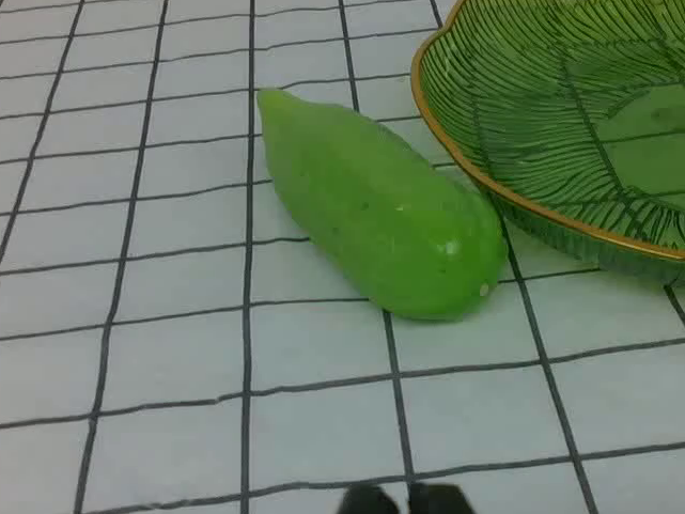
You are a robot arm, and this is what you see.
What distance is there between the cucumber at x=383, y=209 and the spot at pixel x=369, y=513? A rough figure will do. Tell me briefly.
Somewhere around 21 centimeters.
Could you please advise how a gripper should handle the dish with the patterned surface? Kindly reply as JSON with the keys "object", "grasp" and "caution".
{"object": "patterned dish", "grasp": "pinch the rim gently from above and keep the dish level", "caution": "it looks like glass, so use light force and avoid knocking it"}
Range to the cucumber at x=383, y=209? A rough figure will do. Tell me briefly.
Depth: 31 centimeters.
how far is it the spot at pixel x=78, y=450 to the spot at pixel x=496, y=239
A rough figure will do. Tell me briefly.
Just about 14 centimeters.
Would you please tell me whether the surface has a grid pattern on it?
Yes, it has a grid pattern.
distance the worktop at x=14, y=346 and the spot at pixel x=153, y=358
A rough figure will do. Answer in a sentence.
My estimate is 5 centimeters.
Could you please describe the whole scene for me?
A smooth green object, which looks like a vegetable or a model of one, lies on a white surface with dark grid lines. To its right is part of a see-through green dish with a gold-coloured rim. Two dark gripper tips are just visible at the bottom edge.
